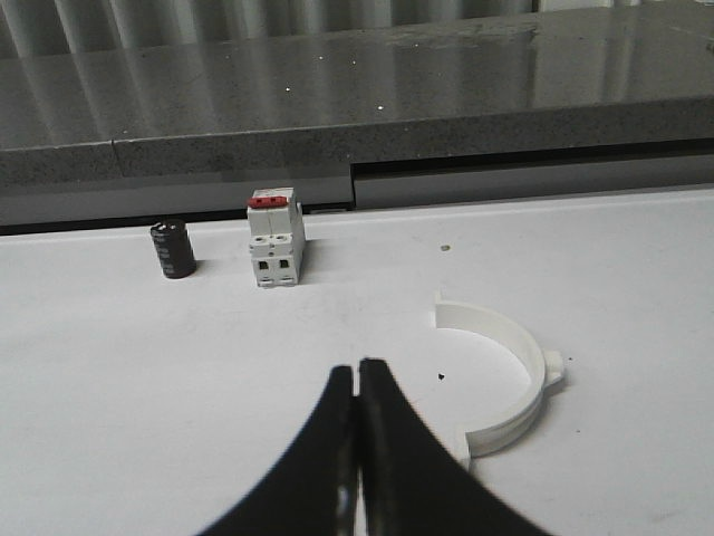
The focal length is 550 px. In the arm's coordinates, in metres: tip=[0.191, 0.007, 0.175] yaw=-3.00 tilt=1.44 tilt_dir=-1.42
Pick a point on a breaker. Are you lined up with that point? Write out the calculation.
Breaker: pixel (276, 237)
Where the gripper would land if lowered straight down: below the picture
Error right in the picture ≈ -0.078 m
Error up in the picture ≈ 0.320 m
Picture right, in the arm's axes = (cos(yaw), sin(yaw)) = (cos(-3.00), sin(-3.00)) = (-0.990, -0.141)
Picture up, in the arm's axes = (-sin(yaw), cos(yaw)) = (0.141, -0.990)
Move = error right × picture right + error up × picture up = -0.078 × (-0.990, -0.141) + 0.320 × (0.141, -0.990) = (0.122, -0.306) m
New position = tip + move = (0.191, 0.007) + (0.122, -0.306) = (0.313, -0.299) m
Distance to move = √(0.122² + (-0.306)²) = 0.329 m
Lined up (within 0.02 m)? 0.329 ≥ 0.02, so no
